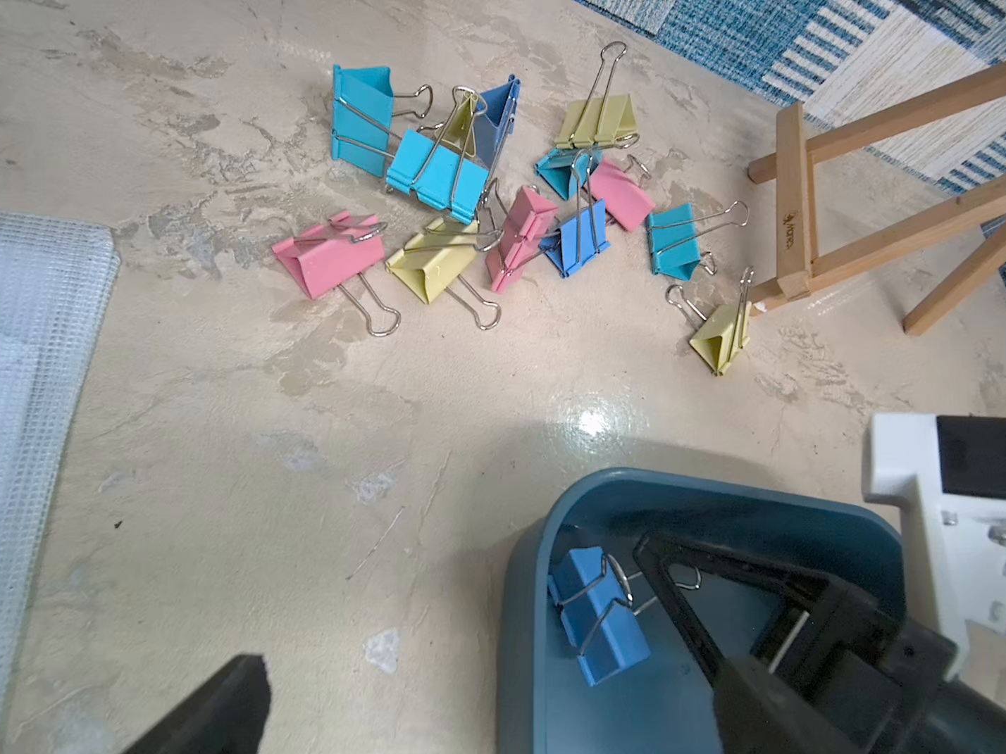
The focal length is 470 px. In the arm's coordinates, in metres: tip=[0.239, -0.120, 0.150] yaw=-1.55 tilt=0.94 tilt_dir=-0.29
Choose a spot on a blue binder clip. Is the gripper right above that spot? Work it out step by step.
Blue binder clip: pixel (599, 621)
Where the gripper would land: (382, 651)
Error right in the image ~ 0.093 m
Error up in the image ~ 0.011 m
Image right, in the arm's axes = (cos(yaw), sin(yaw)) = (cos(-1.55), sin(-1.55)) = (0.021, -1.000)
Image up, in the arm's axes = (-sin(yaw), cos(yaw)) = (1.000, 0.021)
Move = error right * image right + error up * image up = 0.093 * (0.021, -1.000) + 0.011 * (1.000, 0.021) = (0.013, -0.093) m
New position = tip + move = (0.239, -0.120) + (0.013, -0.093) = (0.252, -0.213) m
Distance to move = sqrt(0.013**2 + (-0.093)**2) = 0.094 m
Lined up (within 0.02 m)? 0.094 >= 0.02, so no
